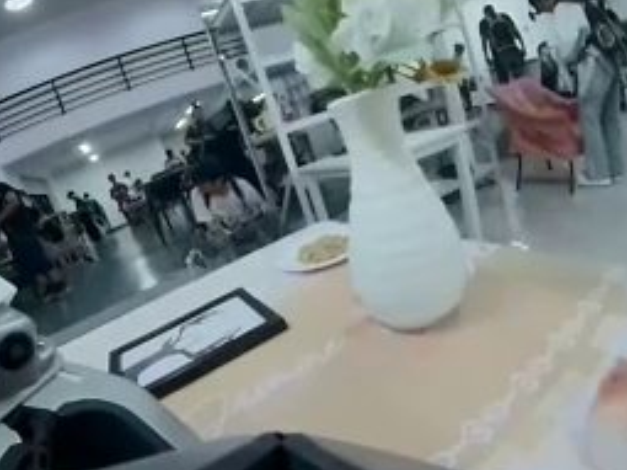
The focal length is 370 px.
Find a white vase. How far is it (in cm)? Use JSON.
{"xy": [406, 247], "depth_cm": 28.5}
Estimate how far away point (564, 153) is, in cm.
239.6
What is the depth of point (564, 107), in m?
2.322
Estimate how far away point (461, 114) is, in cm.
291.8
